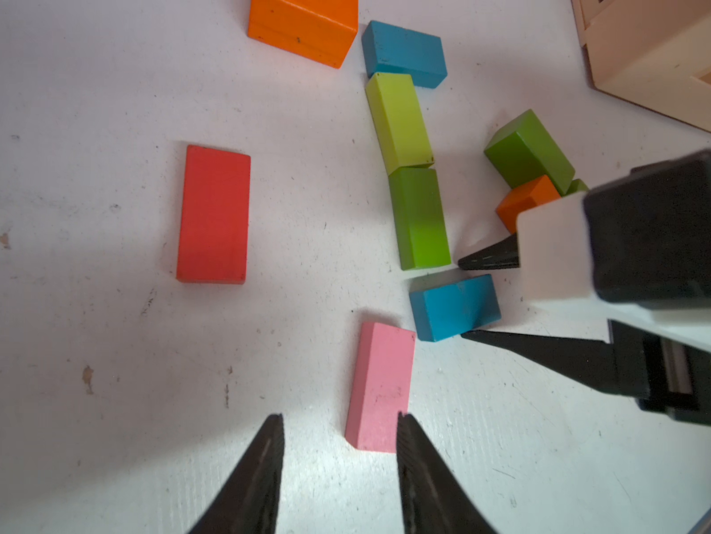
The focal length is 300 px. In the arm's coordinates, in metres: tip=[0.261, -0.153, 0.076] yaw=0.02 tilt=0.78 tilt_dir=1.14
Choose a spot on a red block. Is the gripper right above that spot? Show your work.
Red block: pixel (215, 212)
Going straight down, the gripper lands at: (287, 393)
Error right in the picture: about -0.041 m
Error up in the picture: about 0.081 m
Picture right, in the arm's axes = (cos(yaw), sin(yaw)) = (cos(0.02), sin(0.02)) = (1.000, 0.020)
Picture up, in the arm's axes = (-sin(yaw), cos(yaw)) = (-0.020, 1.000)
Move = error right * picture right + error up * picture up = -0.041 * (1.000, 0.020) + 0.081 * (-0.020, 1.000) = (-0.043, 0.080) m
Target = tip + move = (0.261, -0.153) + (-0.043, 0.080) = (0.218, -0.073) m
Length of the move = sqrt((-0.043)^2 + 0.080^2) = 0.091 m
Lined up (within 0.02 m)? 0.091 >= 0.02, so no
